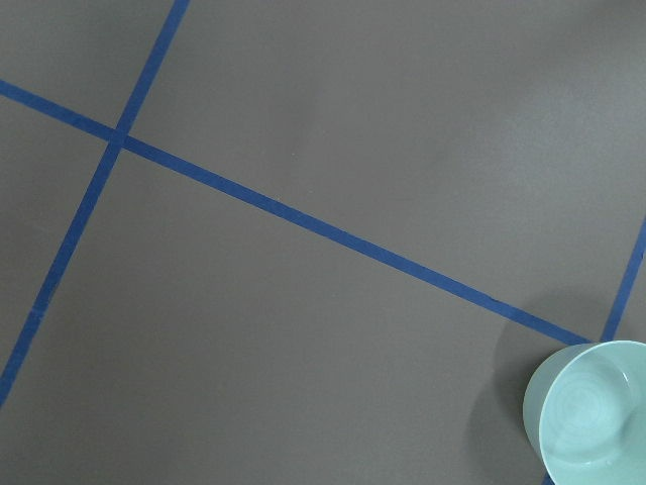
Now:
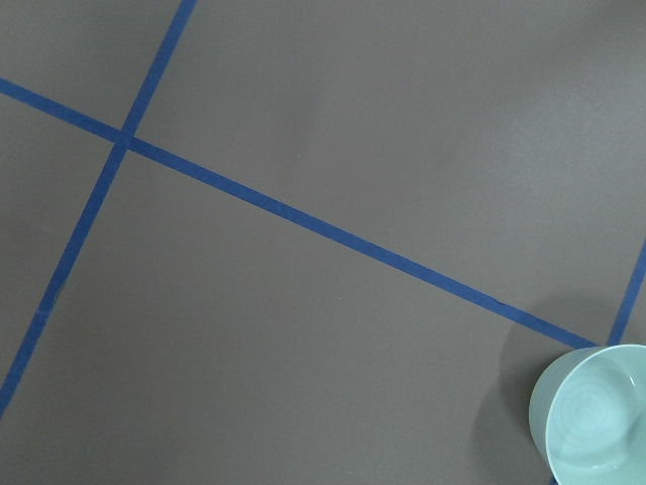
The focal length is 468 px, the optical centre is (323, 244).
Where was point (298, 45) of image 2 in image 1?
[292, 44]
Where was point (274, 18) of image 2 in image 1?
[268, 17]
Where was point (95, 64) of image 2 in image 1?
[89, 63]
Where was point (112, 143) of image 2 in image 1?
[106, 143]
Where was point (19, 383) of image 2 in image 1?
[15, 382]
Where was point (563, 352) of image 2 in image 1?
[557, 348]
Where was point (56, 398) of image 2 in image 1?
[51, 397]
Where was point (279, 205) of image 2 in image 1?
[273, 204]
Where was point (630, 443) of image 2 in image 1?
[623, 439]
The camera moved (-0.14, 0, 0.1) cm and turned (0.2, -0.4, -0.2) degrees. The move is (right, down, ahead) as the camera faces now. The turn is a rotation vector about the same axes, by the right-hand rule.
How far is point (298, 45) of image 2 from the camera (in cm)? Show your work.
In image 1: (292, 44)
Lens distortion: small
Without the rotation = (292, 44) rotated by (-0.2, 0.4, 0.2) degrees = (296, 46)
Disparity in x = 296 - 298 = -2 px, too small to triangulate
Depth ≈ 34.8 cm
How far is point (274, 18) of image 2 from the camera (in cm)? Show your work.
In image 1: (268, 17)
Lens distortion: small
Without the rotation = (268, 17) rotated by (-0.2, 0.4, 0.2) degrees = (272, 19)
Disparity in x = 272 - 274 = -2 px, too small to triangulate
Depth ≈ 34.8 cm
